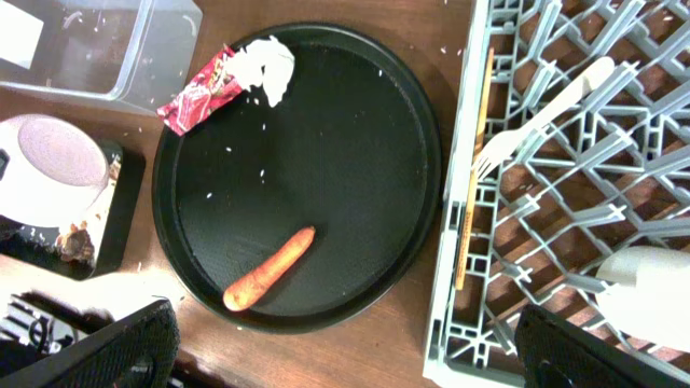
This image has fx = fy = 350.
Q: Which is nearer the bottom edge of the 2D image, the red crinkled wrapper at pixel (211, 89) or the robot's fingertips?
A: The robot's fingertips.
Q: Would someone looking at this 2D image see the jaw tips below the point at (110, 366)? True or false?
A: False.
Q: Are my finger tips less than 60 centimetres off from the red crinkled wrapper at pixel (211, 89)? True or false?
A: True.
